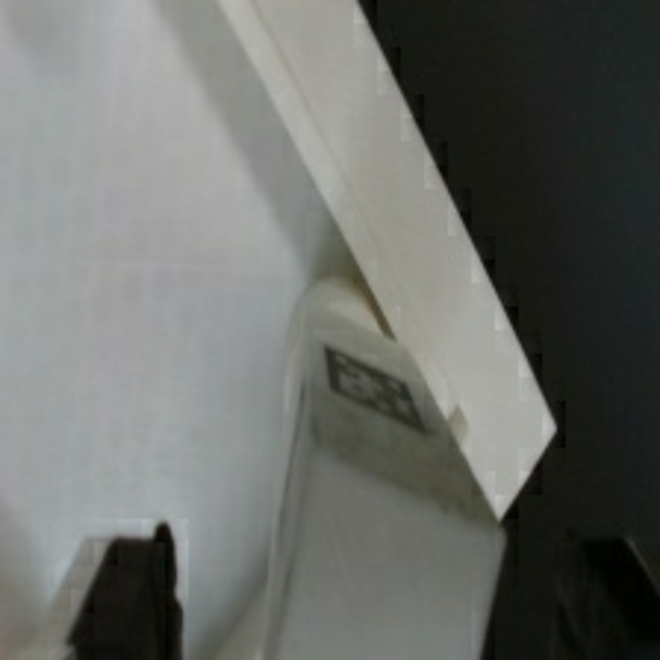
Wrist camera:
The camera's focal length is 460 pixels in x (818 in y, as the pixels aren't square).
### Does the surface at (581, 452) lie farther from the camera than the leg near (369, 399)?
Yes

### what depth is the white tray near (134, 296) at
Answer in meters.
0.156 m

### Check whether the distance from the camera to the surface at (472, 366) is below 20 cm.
Yes

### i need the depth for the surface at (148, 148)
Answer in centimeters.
15.0 cm

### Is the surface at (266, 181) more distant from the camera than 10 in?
No

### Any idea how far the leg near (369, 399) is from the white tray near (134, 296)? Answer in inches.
3.9 in

